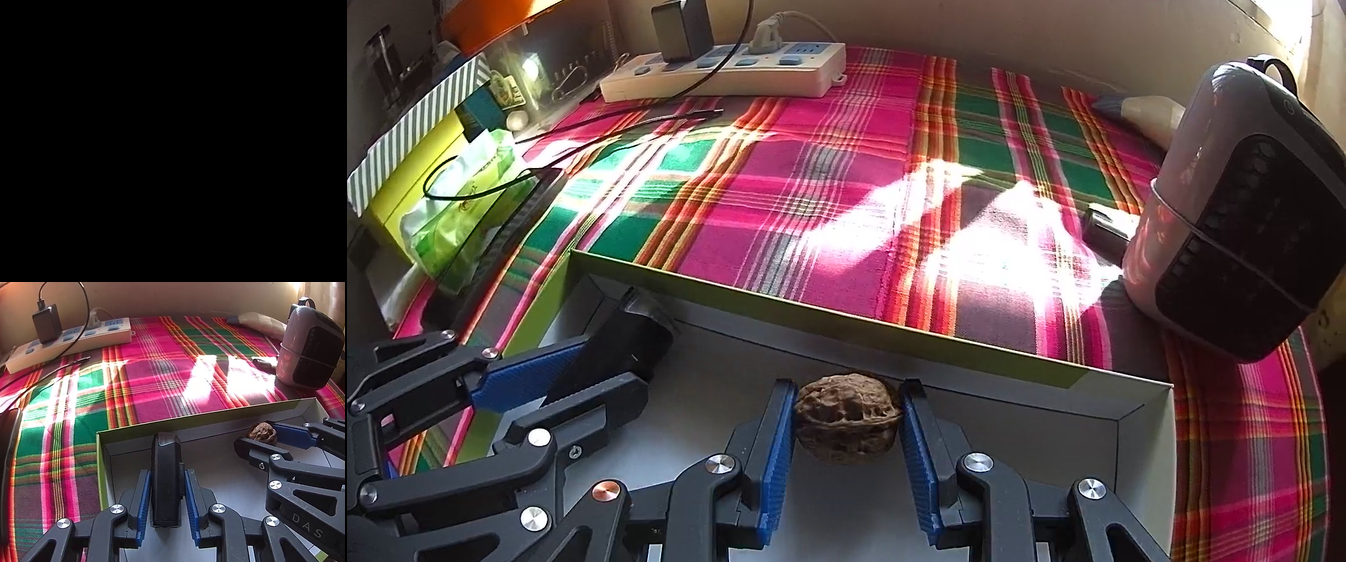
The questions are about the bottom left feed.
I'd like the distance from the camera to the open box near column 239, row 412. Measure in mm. ~145mm
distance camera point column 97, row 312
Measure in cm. ~28.2cm
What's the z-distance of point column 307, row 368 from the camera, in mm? ~193mm
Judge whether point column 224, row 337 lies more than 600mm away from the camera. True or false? false
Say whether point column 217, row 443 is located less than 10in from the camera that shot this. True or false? true
